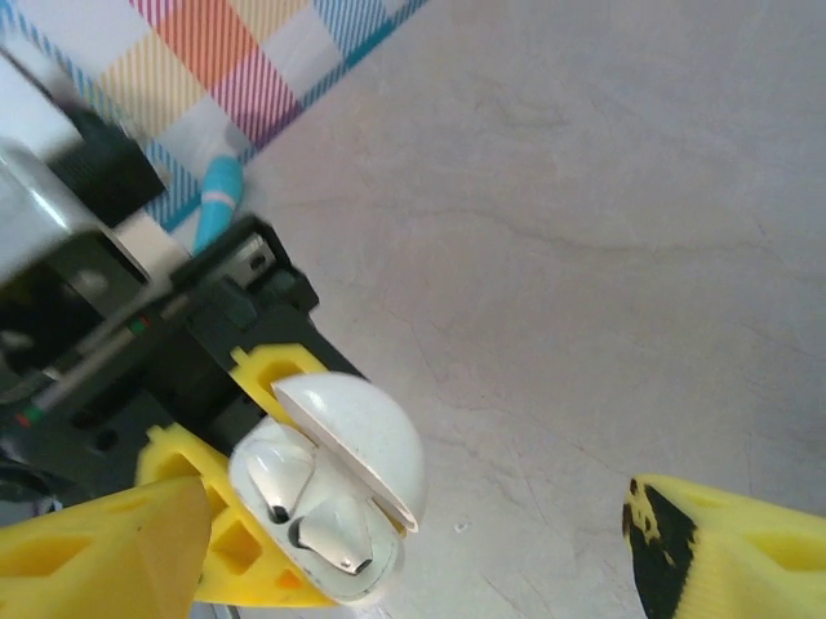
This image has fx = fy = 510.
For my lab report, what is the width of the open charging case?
4.7 cm.

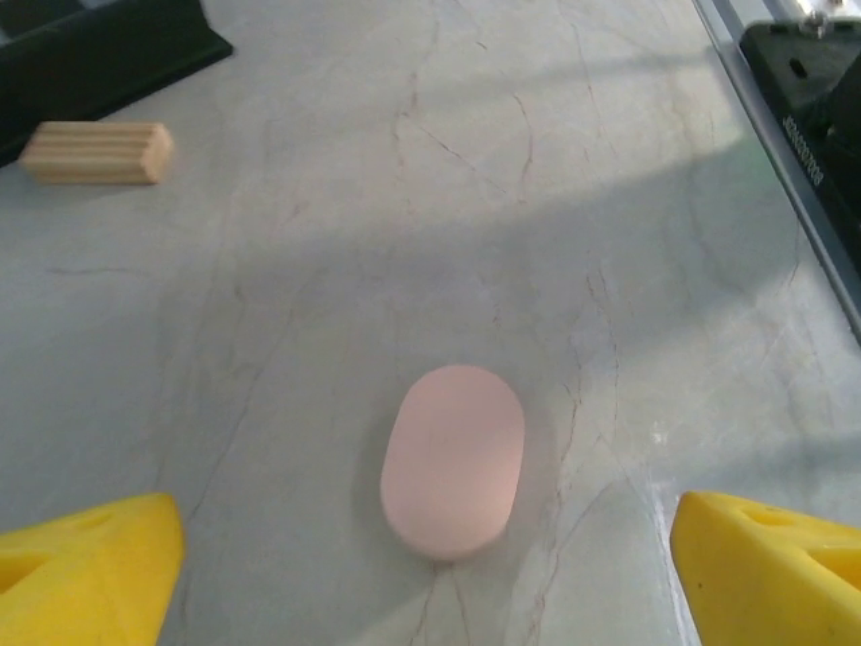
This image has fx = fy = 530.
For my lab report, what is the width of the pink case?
4.0 cm.

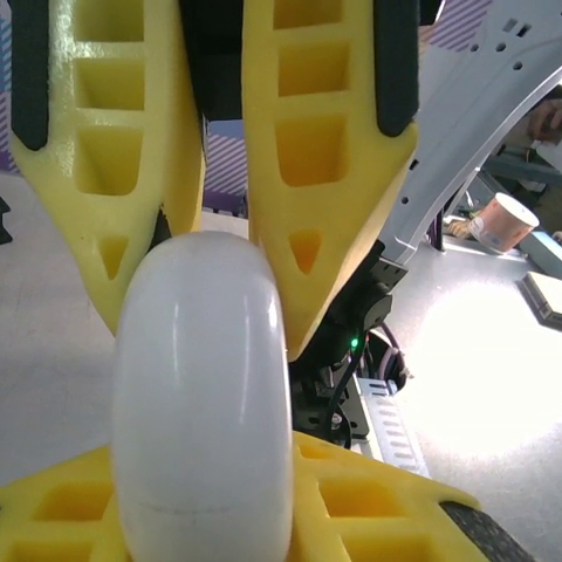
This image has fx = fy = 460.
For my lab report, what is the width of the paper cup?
8.4 cm.

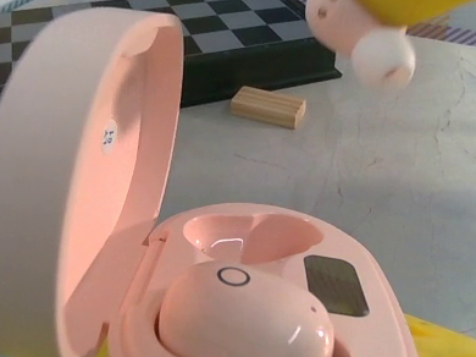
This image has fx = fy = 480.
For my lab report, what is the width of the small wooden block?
2.9 cm.

